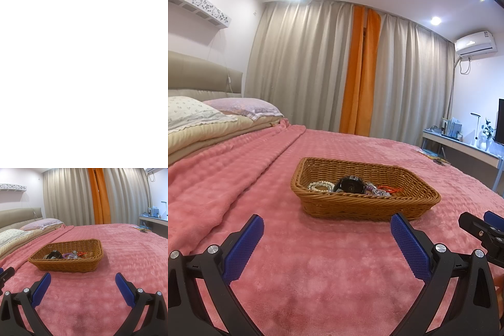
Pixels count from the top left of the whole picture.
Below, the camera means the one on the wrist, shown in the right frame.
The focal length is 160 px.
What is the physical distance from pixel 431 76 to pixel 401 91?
657 mm

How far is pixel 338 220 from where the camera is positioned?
0.863 feet

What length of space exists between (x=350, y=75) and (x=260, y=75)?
1.217m

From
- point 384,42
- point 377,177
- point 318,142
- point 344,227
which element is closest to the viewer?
point 344,227

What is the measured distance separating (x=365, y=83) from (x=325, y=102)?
1.953 feet

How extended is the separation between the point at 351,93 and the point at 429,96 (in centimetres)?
123.0

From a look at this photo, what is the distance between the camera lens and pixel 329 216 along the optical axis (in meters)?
0.263

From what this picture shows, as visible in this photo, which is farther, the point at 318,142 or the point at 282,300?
the point at 318,142

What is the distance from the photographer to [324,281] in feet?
0.479

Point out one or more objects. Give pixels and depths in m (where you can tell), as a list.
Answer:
- wicker basket [364, 196]: 0.235 m
- black watch [350, 185]: 0.301 m
- pale bead bracelet [321, 185]

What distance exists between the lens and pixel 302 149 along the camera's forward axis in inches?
27.41

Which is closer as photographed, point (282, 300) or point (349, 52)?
point (282, 300)

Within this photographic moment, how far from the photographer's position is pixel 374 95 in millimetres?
1974

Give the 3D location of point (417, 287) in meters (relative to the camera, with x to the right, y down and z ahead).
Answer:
(0.104, 0.147, 0.136)

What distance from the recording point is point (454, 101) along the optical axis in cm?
188.0

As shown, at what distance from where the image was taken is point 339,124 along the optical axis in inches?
79.29

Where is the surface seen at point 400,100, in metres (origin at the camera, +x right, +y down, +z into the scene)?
(0.899, -0.936, 1.953)

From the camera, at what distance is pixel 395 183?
1.348 feet
